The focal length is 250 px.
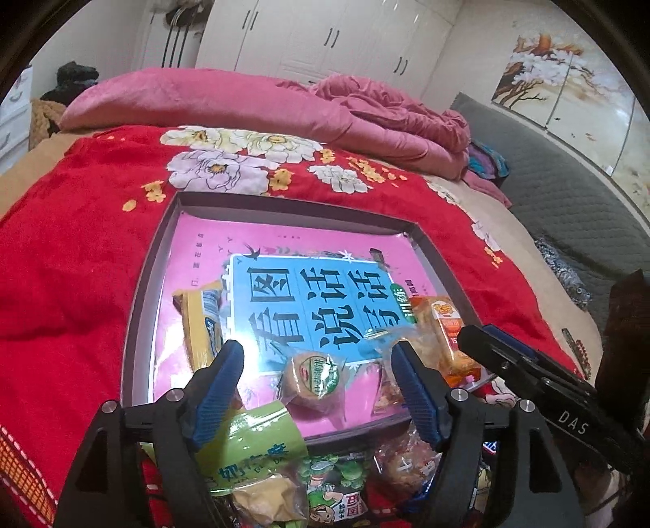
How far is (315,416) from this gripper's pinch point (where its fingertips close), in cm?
5.9

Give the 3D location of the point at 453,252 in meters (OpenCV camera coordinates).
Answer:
(0.208, -0.040, 0.350)

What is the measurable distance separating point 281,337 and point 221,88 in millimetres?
573

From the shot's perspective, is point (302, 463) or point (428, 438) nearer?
point (428, 438)

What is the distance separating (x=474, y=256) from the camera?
36.9cm

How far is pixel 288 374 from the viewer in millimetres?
140

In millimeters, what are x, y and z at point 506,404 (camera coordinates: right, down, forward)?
(195, 132, 184)

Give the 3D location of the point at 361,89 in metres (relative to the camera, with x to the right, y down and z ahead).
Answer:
(0.158, -0.724, 0.748)

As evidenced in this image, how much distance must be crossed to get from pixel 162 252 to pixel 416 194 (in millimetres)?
448

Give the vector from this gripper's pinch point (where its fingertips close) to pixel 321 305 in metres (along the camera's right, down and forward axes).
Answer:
(0.002, -0.012, 0.085)

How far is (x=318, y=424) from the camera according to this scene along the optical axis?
14.5 cm

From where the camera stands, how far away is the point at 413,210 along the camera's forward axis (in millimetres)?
383

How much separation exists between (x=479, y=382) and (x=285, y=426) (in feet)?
0.578

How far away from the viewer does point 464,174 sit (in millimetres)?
1109

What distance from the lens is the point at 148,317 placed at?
0.473ft

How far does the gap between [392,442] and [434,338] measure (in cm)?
11.1

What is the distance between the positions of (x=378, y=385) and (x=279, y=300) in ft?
0.345

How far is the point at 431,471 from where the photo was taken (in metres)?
0.101

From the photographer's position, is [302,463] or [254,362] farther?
[254,362]

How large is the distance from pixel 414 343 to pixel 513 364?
81 millimetres

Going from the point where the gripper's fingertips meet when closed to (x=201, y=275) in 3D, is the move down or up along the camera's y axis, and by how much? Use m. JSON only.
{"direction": "up", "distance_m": 0.038}

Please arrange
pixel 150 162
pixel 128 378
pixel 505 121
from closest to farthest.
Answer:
pixel 128 378, pixel 150 162, pixel 505 121

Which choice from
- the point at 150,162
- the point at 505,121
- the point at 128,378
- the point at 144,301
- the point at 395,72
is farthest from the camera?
the point at 395,72

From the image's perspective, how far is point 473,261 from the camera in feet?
1.163

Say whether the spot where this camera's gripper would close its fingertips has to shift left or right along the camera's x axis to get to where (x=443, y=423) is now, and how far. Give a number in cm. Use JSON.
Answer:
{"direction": "right", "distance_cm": 3.9}

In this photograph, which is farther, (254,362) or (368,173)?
(368,173)

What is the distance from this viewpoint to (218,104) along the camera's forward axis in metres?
0.408
